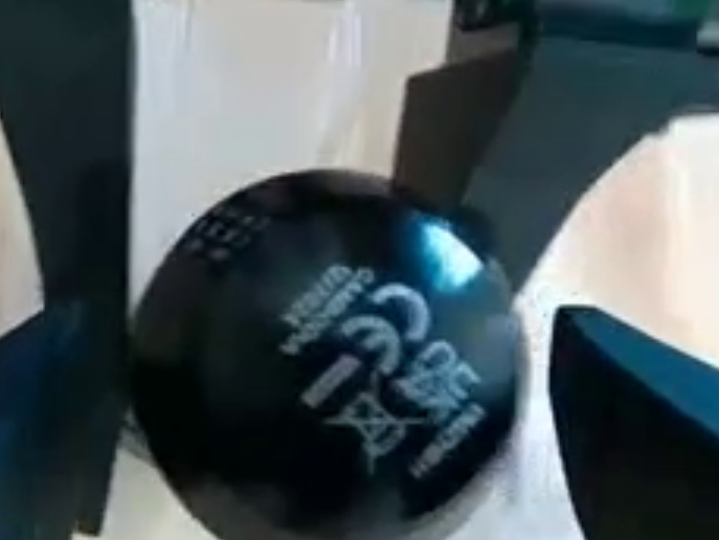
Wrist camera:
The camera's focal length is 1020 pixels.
further back: the surface at (x=26, y=406) or the surface at (x=651, y=152)	the surface at (x=651, y=152)
further back: the surface at (x=594, y=397) or the surface at (x=381, y=36)	the surface at (x=381, y=36)
further back: the surface at (x=271, y=507) or the surface at (x=95, y=61)	the surface at (x=95, y=61)
the surface at (x=613, y=535) camera depth	0.10 m
